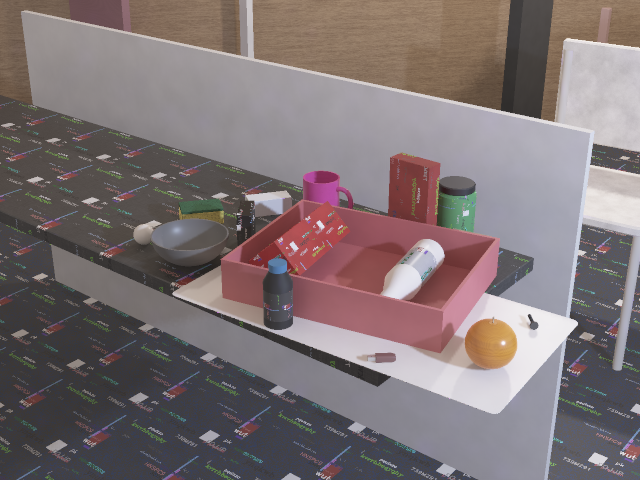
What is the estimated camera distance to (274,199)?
6.338 ft

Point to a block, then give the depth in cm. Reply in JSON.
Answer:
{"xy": [270, 203], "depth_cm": 193.3}

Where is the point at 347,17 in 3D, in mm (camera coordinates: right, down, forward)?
(126, -1021, 4264)

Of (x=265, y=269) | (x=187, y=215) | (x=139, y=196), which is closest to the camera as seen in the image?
(x=265, y=269)

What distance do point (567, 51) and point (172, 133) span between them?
1239mm

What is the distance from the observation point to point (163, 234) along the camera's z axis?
1.773 meters

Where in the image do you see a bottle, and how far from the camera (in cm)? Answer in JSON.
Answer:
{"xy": [413, 270], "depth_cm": 158.6}

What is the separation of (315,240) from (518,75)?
2.221 metres

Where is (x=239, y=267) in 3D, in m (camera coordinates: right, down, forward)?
(-0.136, 0.047, 1.572)

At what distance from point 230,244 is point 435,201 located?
0.407 meters

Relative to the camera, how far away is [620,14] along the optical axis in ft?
14.873

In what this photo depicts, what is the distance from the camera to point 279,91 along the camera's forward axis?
2.274 m

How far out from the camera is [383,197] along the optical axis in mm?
2177

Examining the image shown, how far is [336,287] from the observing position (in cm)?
149.6

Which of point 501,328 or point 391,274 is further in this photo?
point 391,274

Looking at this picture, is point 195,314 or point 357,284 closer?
point 357,284

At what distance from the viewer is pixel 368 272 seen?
5.578ft

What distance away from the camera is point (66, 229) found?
1.875 metres

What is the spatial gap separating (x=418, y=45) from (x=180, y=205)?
2.735 metres
